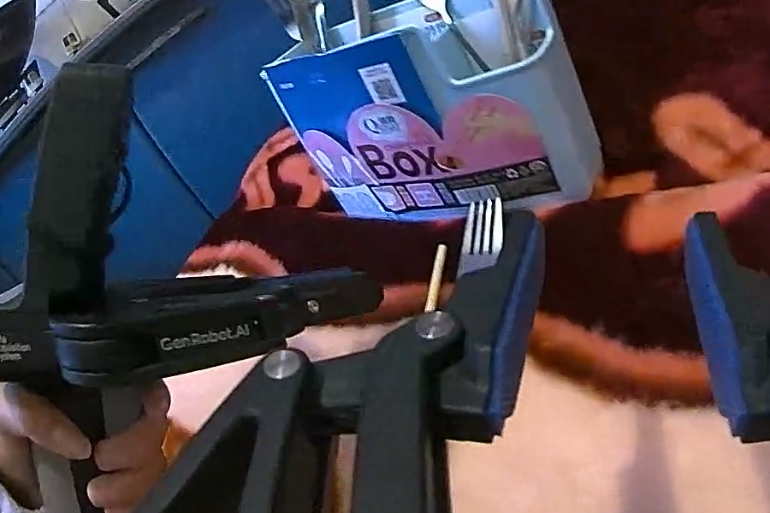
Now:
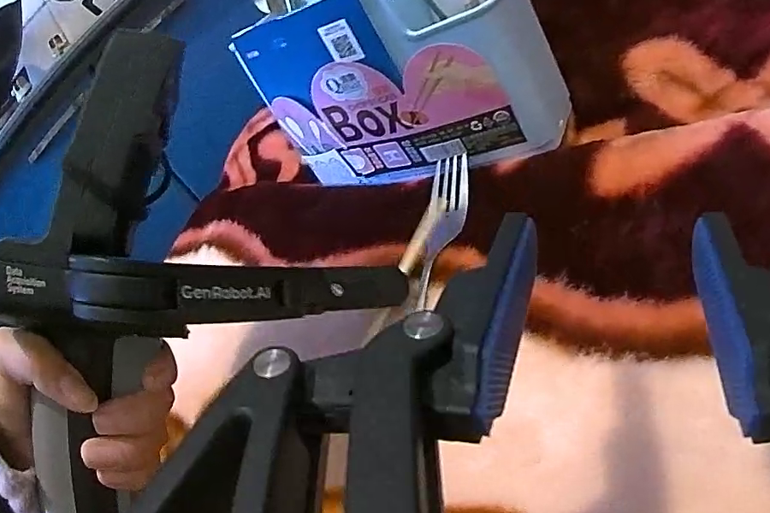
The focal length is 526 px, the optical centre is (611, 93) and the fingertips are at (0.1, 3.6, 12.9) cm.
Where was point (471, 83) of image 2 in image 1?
[511, 133]
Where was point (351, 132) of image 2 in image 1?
[384, 171]
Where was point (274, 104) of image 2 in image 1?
[305, 136]
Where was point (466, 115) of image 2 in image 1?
[503, 163]
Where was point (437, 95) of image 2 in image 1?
[476, 142]
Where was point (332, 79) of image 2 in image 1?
[370, 120]
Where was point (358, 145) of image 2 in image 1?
[391, 183]
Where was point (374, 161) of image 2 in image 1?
[405, 199]
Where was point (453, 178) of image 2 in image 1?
[487, 222]
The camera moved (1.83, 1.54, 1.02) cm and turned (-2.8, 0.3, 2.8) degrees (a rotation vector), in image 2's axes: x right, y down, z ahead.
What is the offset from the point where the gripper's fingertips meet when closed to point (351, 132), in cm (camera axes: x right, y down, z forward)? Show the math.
Match in image 1: (384, 171)
Lens distortion: too large to triangulate
Depth by eye ≈ 27.6 cm
Right of the camera ≈ -15.0 cm
Down from the camera ≈ 2.3 cm
Offset = (right, down, depth) - fingertips = (-15.0, 2.3, 27.6) - (0.1, 3.6, 12.9) = (-15.1, -1.3, 14.7) cm
Between the fingers? no
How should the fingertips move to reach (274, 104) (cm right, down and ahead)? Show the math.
Match in image 1: (305, 136)
Lens distortion: too large to triangulate
Depth by eye ≈ 28.0 cm
Right of the camera ≈ -21.1 cm
Down from the camera ≈ 0.7 cm
Offset = (right, down, depth) - fingertips = (-21.1, 0.7, 28.0) - (0.1, 3.6, 12.9) = (-21.2, -2.9, 15.1) cm
Between the fingers? no
